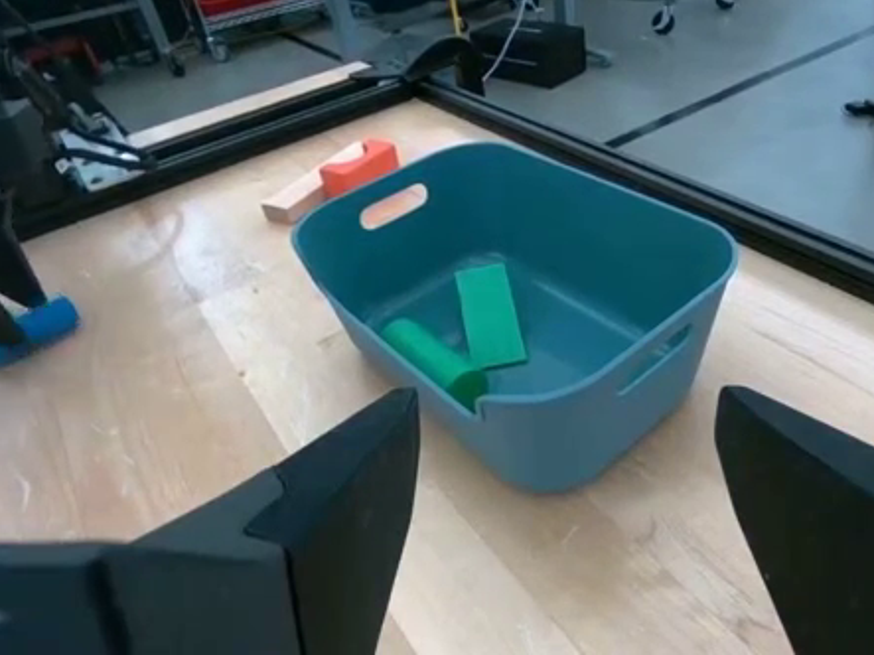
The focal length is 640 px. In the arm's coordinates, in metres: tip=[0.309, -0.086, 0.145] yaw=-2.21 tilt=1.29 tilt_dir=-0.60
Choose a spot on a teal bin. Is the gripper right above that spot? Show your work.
Teal bin: at (659, 261)
Spot straight below the gripper: below the picture
Offset right in the picture ≈ 0.055 m
Offset up in the picture ≈ 0.191 m
Picture right, in the arm's axes = (cos(yaw), sin(yaw)) = (cos(-2.21), sin(-2.21)) = (-0.597, -0.803)
Picture up, in the arm's axes = (-sin(yaw), cos(yaw)) = (0.803, -0.597)
Move = offset right × picture right + offset up × picture up = 0.055 × (-0.597, -0.803) + 0.191 × (0.803, -0.597) = (0.121, -0.158) m
Goal = tip + move = (0.309, -0.086) + (0.121, -0.158) = (0.430, -0.244) m
Length of the move = √(0.121² + (-0.158)²) = 0.199 m
Lined up (within 0.02 m)? 0.199 ≥ 0.02, so no
